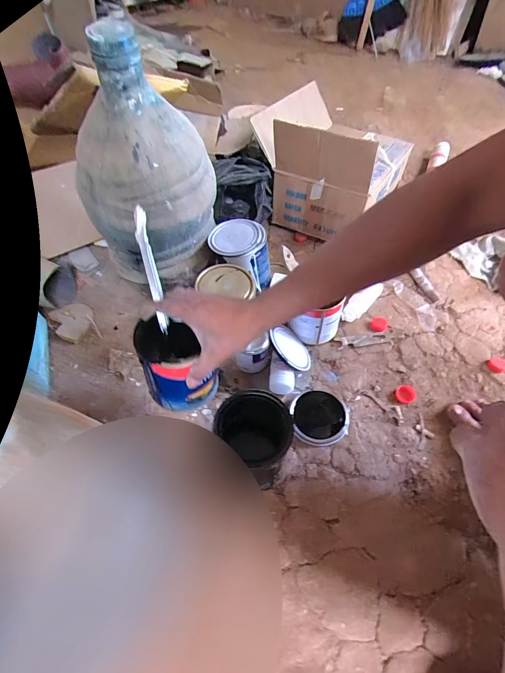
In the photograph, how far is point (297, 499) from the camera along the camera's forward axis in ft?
1.667

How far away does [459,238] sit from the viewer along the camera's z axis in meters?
0.326

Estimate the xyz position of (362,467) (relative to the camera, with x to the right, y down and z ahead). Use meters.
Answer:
(0.176, 0.211, 0.529)

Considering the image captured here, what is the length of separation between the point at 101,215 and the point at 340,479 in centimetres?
56.2

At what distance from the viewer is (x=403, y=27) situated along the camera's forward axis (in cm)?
163.4

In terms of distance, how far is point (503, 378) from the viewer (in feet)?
2.024

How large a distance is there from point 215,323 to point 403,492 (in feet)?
1.313

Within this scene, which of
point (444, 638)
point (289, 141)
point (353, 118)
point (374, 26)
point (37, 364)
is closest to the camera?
point (444, 638)

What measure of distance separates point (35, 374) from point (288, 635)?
1.815 feet

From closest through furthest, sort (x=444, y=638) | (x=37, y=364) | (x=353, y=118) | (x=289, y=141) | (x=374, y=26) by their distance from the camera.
(x=444, y=638)
(x=37, y=364)
(x=289, y=141)
(x=353, y=118)
(x=374, y=26)

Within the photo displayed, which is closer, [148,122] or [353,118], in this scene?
[148,122]

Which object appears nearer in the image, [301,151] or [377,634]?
[377,634]

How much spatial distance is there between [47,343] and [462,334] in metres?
0.835

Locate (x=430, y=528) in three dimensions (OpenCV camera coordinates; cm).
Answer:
(26.2, 28.2, 48.5)

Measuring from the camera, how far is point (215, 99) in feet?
2.946

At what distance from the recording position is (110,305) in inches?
28.50

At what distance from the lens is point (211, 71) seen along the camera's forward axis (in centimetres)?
110.4

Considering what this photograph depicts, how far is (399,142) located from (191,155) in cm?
61.1

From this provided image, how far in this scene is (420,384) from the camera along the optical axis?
2.030 feet

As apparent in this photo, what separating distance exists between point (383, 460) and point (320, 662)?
0.272m

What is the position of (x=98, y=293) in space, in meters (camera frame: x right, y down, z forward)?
(-0.344, -0.096, 0.738)

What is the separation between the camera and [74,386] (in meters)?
0.614

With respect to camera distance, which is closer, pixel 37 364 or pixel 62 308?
pixel 37 364
